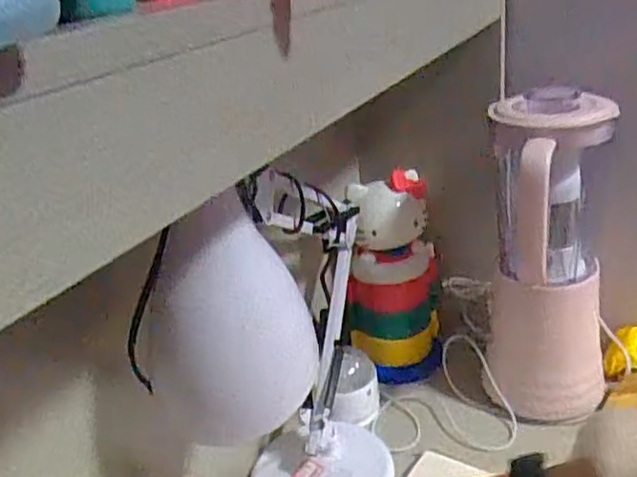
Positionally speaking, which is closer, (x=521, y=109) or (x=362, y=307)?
(x=521, y=109)

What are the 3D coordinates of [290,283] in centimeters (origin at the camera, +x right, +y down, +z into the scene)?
(-1.9, 3.3, 46.4)

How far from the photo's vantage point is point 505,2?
2.306ft

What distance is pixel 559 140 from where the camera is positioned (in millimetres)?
582

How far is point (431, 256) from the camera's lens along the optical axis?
791 mm

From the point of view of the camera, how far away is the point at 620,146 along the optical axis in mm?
628

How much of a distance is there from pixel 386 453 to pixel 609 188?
367mm

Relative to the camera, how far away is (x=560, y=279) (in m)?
0.67

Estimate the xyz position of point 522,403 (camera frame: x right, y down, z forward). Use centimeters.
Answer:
(22.9, 18.4, 71.6)

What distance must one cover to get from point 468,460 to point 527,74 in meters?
0.49

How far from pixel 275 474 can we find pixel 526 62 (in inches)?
23.00

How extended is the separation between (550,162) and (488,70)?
0.21 m

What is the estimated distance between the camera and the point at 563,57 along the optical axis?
86.7 centimetres

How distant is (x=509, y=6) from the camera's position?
719 mm

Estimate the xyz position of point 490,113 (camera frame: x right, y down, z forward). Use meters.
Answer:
(0.177, -0.129, 0.659)

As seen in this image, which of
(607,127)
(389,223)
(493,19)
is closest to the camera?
(607,127)

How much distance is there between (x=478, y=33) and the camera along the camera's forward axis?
661mm

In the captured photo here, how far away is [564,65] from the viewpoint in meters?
0.88

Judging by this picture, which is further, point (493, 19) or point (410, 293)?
point (410, 293)

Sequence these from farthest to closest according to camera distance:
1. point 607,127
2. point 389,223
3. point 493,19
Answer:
1. point 389,223
2. point 493,19
3. point 607,127

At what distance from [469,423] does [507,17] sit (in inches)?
18.28

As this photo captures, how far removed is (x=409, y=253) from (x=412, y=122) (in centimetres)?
15.7
